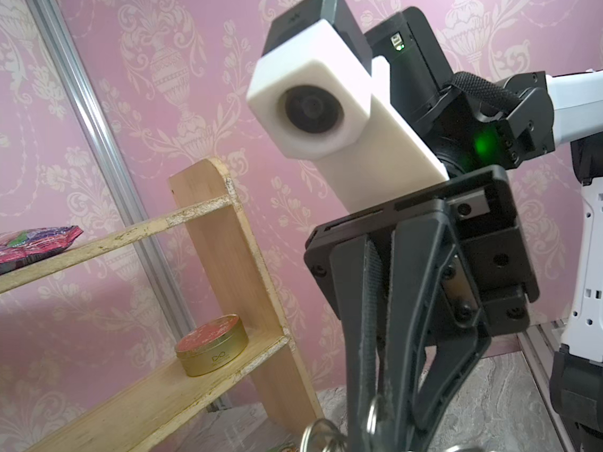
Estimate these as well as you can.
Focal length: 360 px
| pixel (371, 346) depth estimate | 5 in |
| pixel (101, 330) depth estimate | 30 in |
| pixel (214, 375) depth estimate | 21 in |
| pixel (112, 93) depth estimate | 33 in |
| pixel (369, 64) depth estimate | 5 in |
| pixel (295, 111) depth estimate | 5 in |
